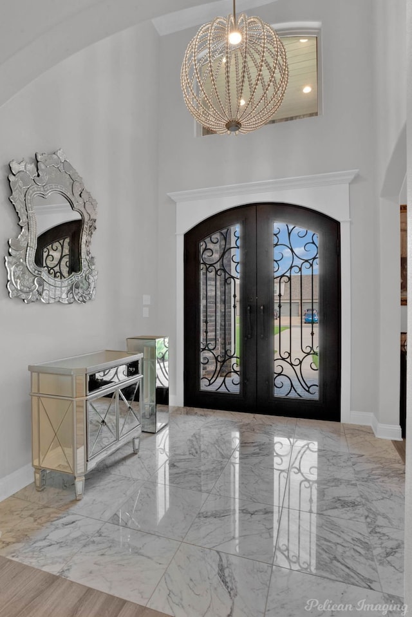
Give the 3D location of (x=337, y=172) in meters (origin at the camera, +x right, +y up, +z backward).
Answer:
(1.30, 1.35, -3.39)

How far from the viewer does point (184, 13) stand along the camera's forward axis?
392 centimetres

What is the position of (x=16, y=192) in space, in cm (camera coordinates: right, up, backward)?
(-120, 73, -216)

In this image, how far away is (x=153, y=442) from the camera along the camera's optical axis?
2.96 metres

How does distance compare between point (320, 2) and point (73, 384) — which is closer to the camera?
point (73, 384)

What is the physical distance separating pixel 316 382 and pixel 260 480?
1549mm

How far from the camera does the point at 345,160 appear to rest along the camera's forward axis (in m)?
3.44

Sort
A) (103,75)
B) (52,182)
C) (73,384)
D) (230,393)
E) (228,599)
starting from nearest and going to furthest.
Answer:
(228,599), (73,384), (52,182), (103,75), (230,393)

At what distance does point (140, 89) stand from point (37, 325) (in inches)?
113

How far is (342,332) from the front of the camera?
3.46 meters

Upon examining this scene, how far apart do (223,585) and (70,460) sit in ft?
3.69

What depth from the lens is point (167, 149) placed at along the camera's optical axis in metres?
4.10

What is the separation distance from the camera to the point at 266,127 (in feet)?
12.1

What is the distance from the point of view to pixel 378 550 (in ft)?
5.38

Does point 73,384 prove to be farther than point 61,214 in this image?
No

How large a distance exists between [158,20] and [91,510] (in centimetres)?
491

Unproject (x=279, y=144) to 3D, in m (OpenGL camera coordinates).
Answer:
(0.78, 1.76, -3.66)

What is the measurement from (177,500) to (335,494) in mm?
981

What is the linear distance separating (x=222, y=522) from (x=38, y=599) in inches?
35.7

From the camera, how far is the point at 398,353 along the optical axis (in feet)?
10.0

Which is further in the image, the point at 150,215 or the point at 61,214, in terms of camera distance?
the point at 150,215

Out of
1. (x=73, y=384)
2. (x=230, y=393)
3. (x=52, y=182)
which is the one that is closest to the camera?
(x=73, y=384)

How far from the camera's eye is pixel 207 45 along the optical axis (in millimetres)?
2264
